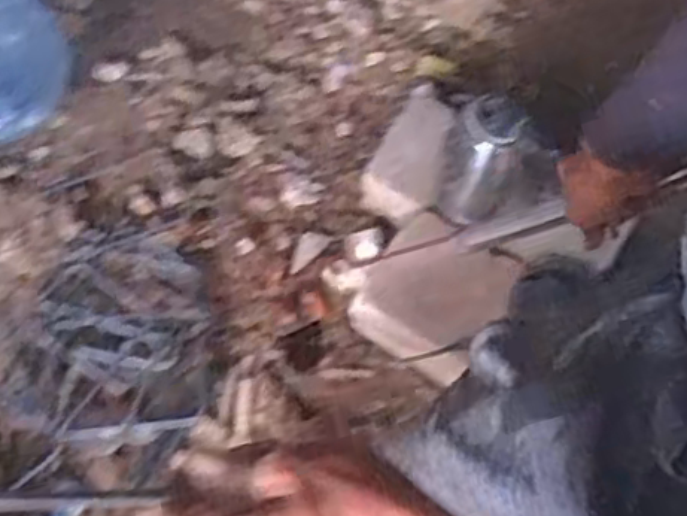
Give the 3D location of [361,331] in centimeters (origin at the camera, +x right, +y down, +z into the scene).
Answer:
(2.9, 12.1, 153.0)

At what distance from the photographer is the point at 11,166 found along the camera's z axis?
65.77 inches

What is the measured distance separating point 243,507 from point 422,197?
1181 mm

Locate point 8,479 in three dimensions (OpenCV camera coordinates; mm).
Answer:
(-501, 328, 1364)

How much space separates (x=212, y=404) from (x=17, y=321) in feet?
1.167

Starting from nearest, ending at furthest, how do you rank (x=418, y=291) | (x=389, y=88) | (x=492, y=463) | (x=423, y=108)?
(x=492, y=463)
(x=418, y=291)
(x=423, y=108)
(x=389, y=88)

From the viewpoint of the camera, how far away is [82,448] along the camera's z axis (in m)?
1.387

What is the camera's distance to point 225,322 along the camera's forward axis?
5.050 feet

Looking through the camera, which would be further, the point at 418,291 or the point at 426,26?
the point at 426,26

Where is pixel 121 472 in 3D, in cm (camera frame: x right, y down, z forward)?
(-33.5, 31.9, 138.1)

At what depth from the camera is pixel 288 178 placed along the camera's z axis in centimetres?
169.8

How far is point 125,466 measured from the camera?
1.385 metres

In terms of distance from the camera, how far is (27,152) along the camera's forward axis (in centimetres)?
168.6

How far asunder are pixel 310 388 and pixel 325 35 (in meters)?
0.774

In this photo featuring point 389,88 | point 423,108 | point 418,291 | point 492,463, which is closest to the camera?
point 492,463

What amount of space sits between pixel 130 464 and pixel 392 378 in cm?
44.2

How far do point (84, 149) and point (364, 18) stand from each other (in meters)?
0.653

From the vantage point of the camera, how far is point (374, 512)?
384 mm

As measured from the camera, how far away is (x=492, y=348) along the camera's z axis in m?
0.643

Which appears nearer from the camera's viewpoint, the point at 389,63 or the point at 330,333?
the point at 330,333

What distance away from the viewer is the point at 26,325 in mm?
1495

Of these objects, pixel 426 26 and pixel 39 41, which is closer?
pixel 39 41

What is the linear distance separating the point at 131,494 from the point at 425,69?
39.33 inches
